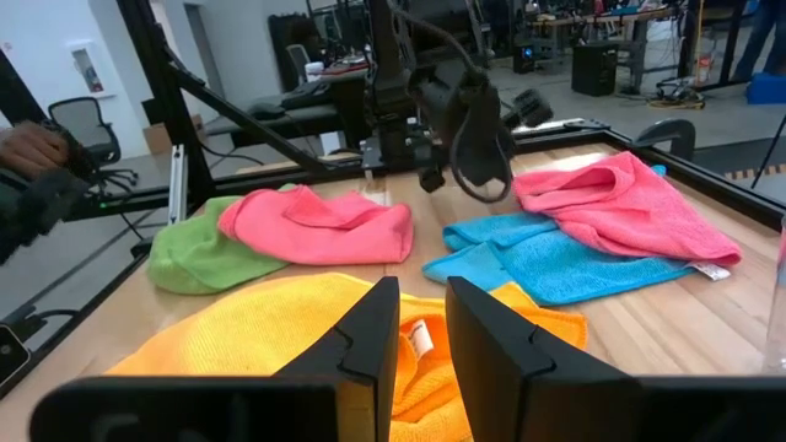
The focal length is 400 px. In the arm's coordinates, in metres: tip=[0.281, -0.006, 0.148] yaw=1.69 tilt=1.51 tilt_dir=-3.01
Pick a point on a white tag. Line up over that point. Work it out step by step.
White tag: at (421, 341)
Spot straight below the gripper: below the picture
Offset right in the picture ≈ -0.006 m
Offset up in the picture ≈ 0.109 m
Picture right, in the arm's axes = (cos(yaw), sin(yaw)) = (cos(1.69), sin(1.69)) = (-0.119, 0.993)
Picture up, in the arm's axes = (-sin(yaw), cos(yaw)) = (-0.993, -0.119)
Move = offset right × picture right + offset up × picture up = -0.006 × (-0.119, 0.993) + 0.109 × (-0.993, -0.119) = (-0.108, -0.019) m
Target = tip + move = (0.281, -0.006) + (-0.108, -0.019) = (0.173, -0.025) m
Distance to move = √((-0.108)² + (-0.019)²) = 0.110 m
Lined up already (within 0.02 m)? 0.110 ≥ 0.02, so no
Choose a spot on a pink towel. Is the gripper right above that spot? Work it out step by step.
Pink towel: at (301, 228)
Spot straight below the gripper: below the picture
Offset right in the picture ≈ -0.138 m
Offset up in the picture ≈ 0.346 m
Picture right, in the arm's axes = (cos(yaw), sin(yaw)) = (cos(1.69), sin(1.69)) = (-0.119, 0.993)
Picture up, in the arm's axes = (-sin(yaw), cos(yaw)) = (-0.993, -0.119)
Move = offset right × picture right + offset up × picture up = -0.138 × (-0.119, 0.993) + 0.346 × (-0.993, -0.119) = (-0.327, -0.178) m
Target = tip + move = (0.281, -0.006) + (-0.327, -0.178) = (-0.046, -0.184) m
Distance to move = √((-0.327)² + (-0.178)²) = 0.372 m
Lined up (within 0.02 m)? 0.372 ≥ 0.02, so no
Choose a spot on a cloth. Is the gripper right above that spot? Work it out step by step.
Cloth: at (511, 247)
Spot straight below the gripper: below the picture
Offset right in the picture ≈ 0.091 m
Offset up in the picture ≈ 0.259 m
Picture right, in the arm's axes = (cos(yaw), sin(yaw)) = (cos(1.69), sin(1.69)) = (-0.119, 0.993)
Picture up, in the arm's axes = (-sin(yaw), cos(yaw)) = (-0.993, -0.119)
Move = offset right × picture right + offset up × picture up = 0.091 × (-0.119, 0.993) + 0.259 × (-0.993, -0.119) = (-0.268, 0.060) m
Target = tip + move = (0.281, -0.006) + (-0.268, 0.060) = (0.013, 0.054) m
Distance to move = √((-0.268)² + 0.060²) = 0.275 m
Lined up (within 0.02 m)? 0.275 ≥ 0.02, so no
